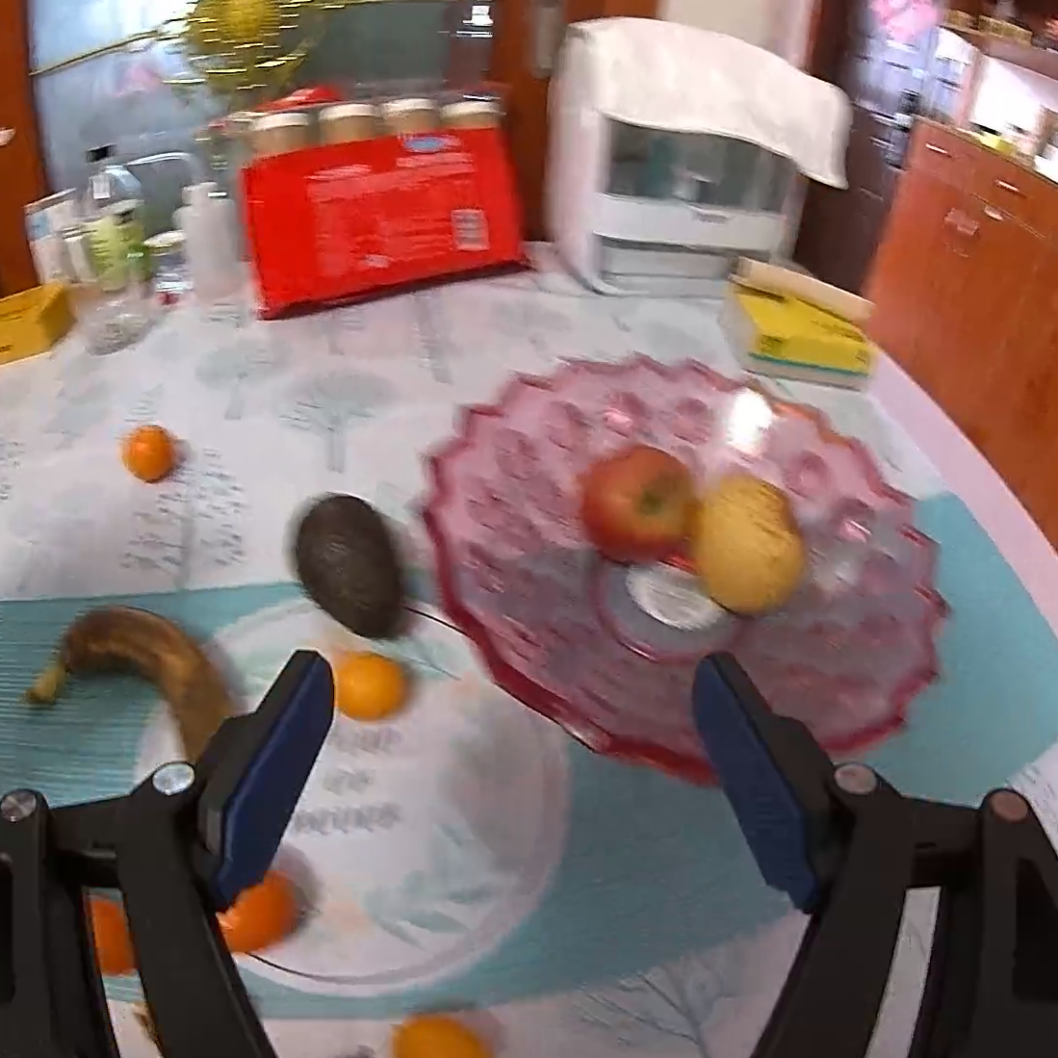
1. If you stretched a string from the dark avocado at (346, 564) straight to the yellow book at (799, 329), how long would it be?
around 43.8 cm
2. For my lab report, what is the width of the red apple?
around 6.4 cm
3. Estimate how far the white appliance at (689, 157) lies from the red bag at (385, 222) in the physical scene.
around 31.0 cm
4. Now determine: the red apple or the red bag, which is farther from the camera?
the red bag
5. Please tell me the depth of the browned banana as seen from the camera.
around 24.0 cm
